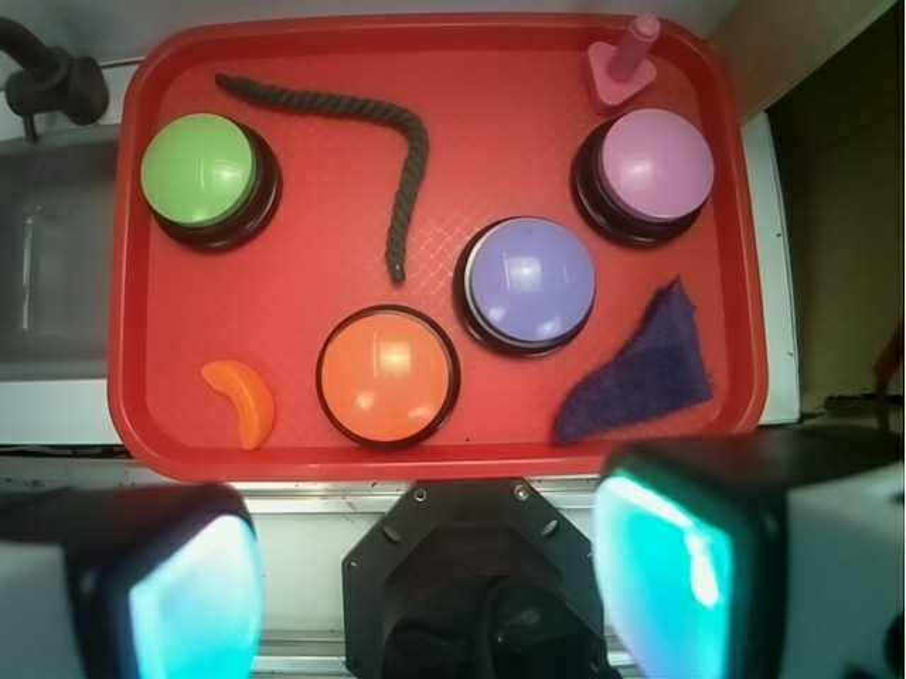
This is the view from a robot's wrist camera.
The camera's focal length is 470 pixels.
distance from camera to the blue button at (x=528, y=282)	10.1 inches
lens-to-pale green button at (x=201, y=169) distance	10.6 inches
estimated depth of the blue cloth scrap at (x=640, y=368)	11.1 inches
the pink bolt at (x=629, y=58) depth (from camera)	10.3 inches
range to the orange button at (x=387, y=374)	9.9 inches
